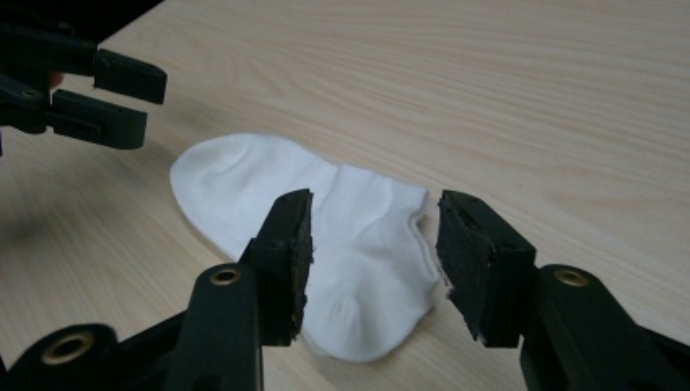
- Which has the larger distance to the camera, the point at (558, 201) or the point at (567, 31)? Answer in a sentence.
- Of the point at (558, 201) and the point at (567, 31), the more remote from the camera is the point at (567, 31).
- Has the point at (83, 233) got more than 11 cm of space between it and the camera? Answer yes or no.
- yes
- Please tell me the depth of the point at (331, 145) as seen from the camera. [centimeters] Answer in a sentence.
- Along the camera's viewing axis, the point at (331, 145) is 23.7 cm out.
- Quick check: how far is the point at (630, 48) from the point at (558, 201)? [centimeters] Answer in a sentence.
- The distance of the point at (630, 48) from the point at (558, 201) is about 13.5 cm.
- Distance of the point at (630, 48) from the lens? [centimeters] Answer in a sentence.
- Seen from the camera, the point at (630, 48) lies at a depth of 22.9 cm.
- How far apart are the point at (567, 31) and the point at (83, 233) in real space, point to point? [centimeters] Answer in a sentence.
- Between the point at (567, 31) and the point at (83, 233), the distance is 36.8 cm.
- Ranking the point at (614, 170) and the point at (56, 355) by distance from the camera, which comes out farther? Answer in a sentence.
- Of the point at (614, 170) and the point at (56, 355), the one with the larger depth is the point at (614, 170).
